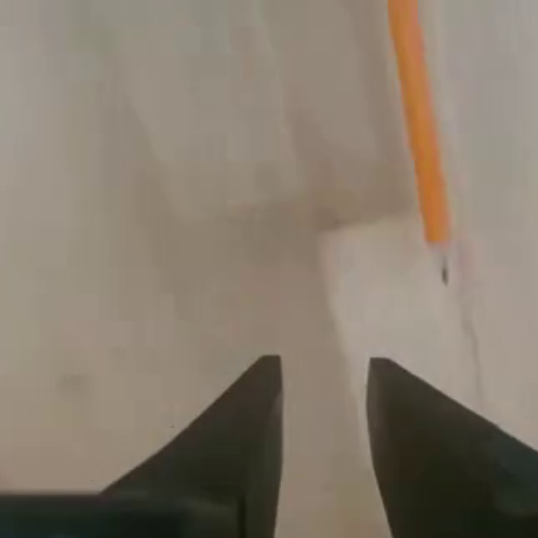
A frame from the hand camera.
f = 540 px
The approach depth from the fingertips to the orange pencil at (405, 25) is about 8 cm.
To aim the arm at the orange pencil at (405, 25), jog it 3 cm right and 8 cm up.
